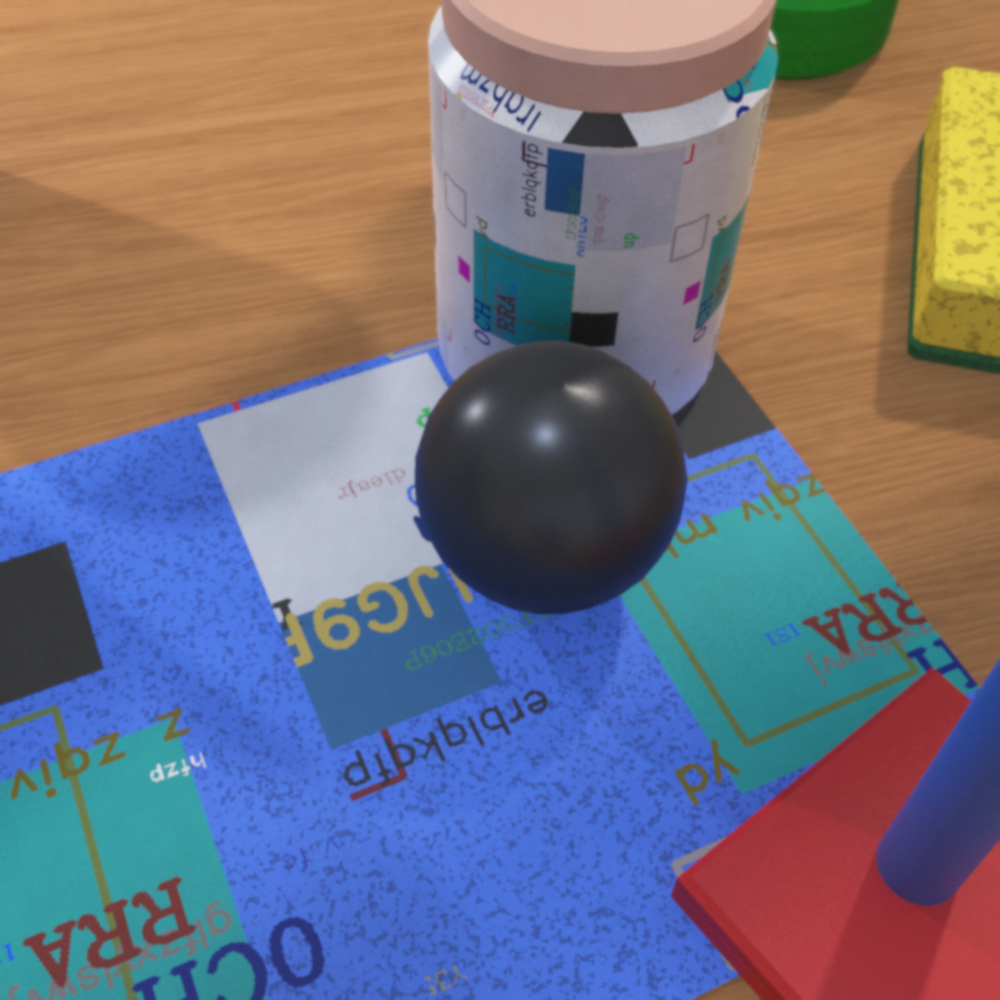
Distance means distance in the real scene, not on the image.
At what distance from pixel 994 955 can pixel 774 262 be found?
22.9 centimetres

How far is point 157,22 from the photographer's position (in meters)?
0.486

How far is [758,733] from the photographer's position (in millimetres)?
299

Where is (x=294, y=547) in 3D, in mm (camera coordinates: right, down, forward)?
(-55, 13, 331)

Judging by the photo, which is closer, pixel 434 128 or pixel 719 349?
pixel 434 128

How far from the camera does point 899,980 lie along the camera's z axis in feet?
0.818

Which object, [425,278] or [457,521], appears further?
[425,278]

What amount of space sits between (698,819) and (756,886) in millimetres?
27

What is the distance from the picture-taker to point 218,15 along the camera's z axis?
0.490 m

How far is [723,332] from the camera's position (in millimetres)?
385

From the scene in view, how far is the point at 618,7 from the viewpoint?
0.270 metres

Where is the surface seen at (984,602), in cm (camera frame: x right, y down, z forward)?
(12.7, 2.7, 32.4)

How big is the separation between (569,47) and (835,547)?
0.496ft

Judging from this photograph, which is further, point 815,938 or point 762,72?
point 762,72

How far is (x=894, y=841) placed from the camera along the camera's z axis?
253 millimetres

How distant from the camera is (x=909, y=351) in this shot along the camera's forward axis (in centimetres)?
37.8

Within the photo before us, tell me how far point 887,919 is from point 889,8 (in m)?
0.343
